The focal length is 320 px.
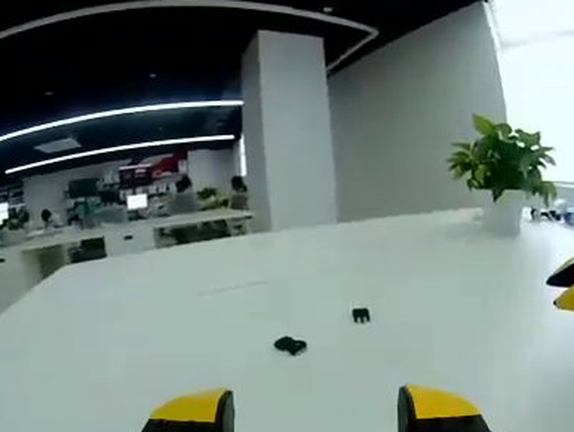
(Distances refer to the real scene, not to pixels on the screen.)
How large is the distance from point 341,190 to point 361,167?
477 mm

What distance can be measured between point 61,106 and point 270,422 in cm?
475.1

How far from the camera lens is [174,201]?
3486 millimetres

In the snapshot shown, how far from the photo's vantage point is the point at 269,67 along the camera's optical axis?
7.633ft

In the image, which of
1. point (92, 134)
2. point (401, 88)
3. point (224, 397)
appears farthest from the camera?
point (92, 134)

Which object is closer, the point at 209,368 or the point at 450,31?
the point at 209,368

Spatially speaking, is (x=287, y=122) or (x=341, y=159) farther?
(x=341, y=159)

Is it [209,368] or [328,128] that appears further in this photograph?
[328,128]

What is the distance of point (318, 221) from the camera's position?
2.573m

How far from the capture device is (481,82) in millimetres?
2008

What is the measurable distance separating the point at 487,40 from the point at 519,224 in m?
2.006

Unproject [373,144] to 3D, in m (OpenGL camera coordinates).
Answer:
(0.928, 0.789, -3.303)

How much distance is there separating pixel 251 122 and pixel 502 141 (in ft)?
6.960

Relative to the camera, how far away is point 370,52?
3.144 m

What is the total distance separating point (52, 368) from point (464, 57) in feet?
9.695

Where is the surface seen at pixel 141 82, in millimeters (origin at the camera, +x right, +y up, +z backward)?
(-1834, 1707, -3424)

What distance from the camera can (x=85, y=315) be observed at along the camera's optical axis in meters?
0.410

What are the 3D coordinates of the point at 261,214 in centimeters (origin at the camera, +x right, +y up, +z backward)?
(-20.8, 1.3, -260.7)

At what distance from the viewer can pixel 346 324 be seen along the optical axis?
33.5cm

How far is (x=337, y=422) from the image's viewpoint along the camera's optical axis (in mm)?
179

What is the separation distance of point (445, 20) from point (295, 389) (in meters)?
3.086

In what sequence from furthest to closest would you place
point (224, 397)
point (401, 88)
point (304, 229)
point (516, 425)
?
point (401, 88) > point (304, 229) > point (516, 425) > point (224, 397)

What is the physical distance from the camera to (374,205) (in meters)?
3.367
